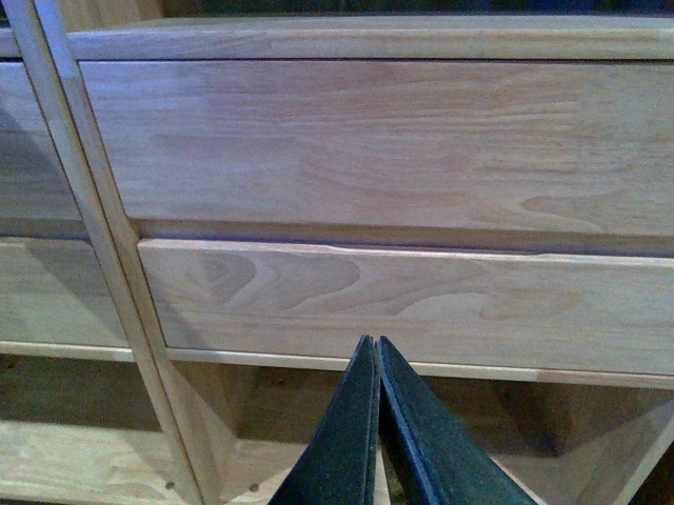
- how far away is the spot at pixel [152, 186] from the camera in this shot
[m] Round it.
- 0.34 meters
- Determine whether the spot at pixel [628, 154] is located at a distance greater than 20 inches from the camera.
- nope
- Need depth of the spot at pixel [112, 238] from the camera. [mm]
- 371 millimeters
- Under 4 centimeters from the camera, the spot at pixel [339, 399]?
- nope
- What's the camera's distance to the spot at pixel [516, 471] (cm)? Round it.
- 65 centimeters
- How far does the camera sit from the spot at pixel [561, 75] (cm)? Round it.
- 27 centimeters
